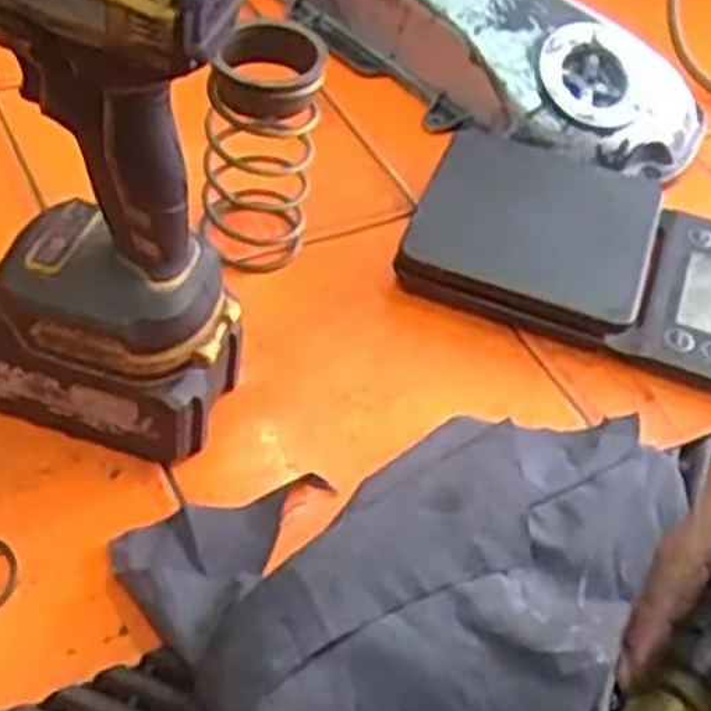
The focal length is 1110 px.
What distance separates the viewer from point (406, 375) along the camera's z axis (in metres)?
0.563

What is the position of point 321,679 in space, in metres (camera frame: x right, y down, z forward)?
(-0.012, 0.112, 0.393)

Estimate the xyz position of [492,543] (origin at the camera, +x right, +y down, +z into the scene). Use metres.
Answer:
(0.056, 0.076, 0.458)

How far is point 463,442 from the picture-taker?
19.98 inches

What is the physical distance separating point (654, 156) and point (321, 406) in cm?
28.5

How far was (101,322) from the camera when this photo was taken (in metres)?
0.445

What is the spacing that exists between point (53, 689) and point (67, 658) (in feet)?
0.041

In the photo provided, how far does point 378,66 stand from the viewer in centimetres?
71.0

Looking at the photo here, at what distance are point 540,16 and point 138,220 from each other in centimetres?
35.7

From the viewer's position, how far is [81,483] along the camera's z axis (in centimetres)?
49.1

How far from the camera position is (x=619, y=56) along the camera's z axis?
2.229ft

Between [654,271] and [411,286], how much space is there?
13.5 centimetres

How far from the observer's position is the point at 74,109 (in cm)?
40.3

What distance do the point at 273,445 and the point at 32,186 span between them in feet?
0.740

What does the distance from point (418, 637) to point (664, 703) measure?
9.3cm

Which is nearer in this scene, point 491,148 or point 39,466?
point 39,466

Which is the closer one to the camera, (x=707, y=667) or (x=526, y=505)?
(x=707, y=667)

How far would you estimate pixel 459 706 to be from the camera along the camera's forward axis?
0.417m

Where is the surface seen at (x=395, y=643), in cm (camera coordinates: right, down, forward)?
(1.4, 10.5, 41.3)

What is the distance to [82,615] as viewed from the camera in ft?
1.491

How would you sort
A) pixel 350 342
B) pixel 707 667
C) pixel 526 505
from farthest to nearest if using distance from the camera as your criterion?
pixel 350 342 > pixel 526 505 > pixel 707 667

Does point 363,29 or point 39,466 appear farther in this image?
point 363,29

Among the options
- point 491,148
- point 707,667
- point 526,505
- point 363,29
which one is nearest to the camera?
point 707,667
